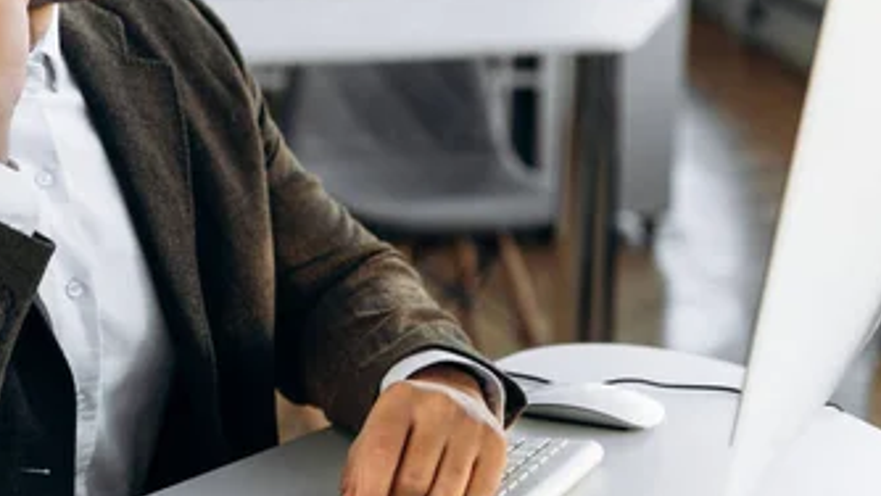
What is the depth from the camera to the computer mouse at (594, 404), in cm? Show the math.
Edges: (528, 395), (665, 415)
Actual size parallel to the image plane ≈ 11.1 cm
Size in pixels = sqrt((665 - 528)^2 + (415 - 395)^2) = 138 px
Focal length ≈ 1980 px
Depth = focal length * actual size / size in pixels = 1980 * 11.1 / 138 = 159.3 cm
